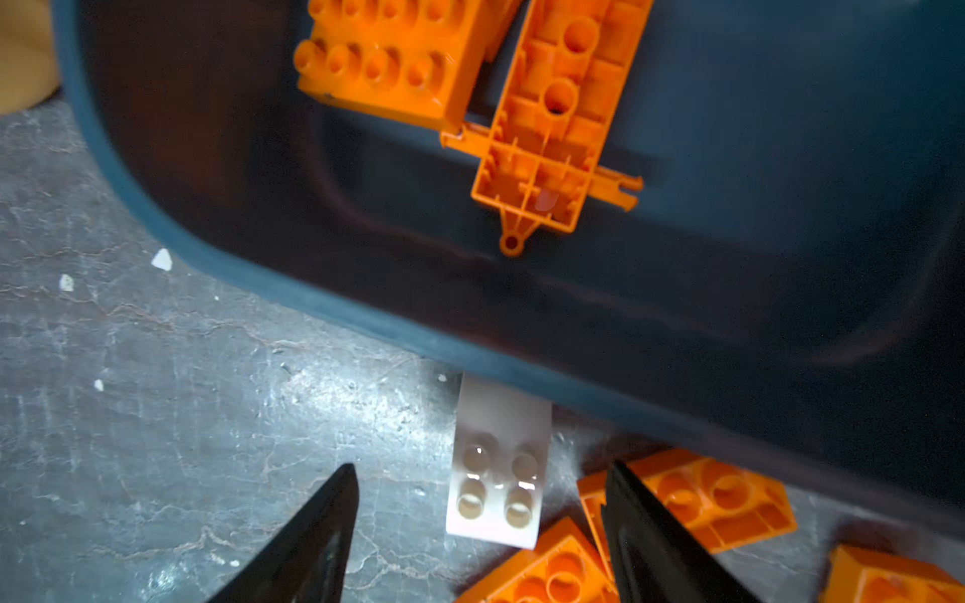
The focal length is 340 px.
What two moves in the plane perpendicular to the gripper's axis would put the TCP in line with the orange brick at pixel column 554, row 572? 1.1 inches right; 2.0 inches down
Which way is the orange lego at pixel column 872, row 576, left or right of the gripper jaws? right
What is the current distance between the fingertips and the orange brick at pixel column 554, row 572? 2.3 inches
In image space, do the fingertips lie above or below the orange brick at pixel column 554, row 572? above
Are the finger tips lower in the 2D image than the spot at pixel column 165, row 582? no
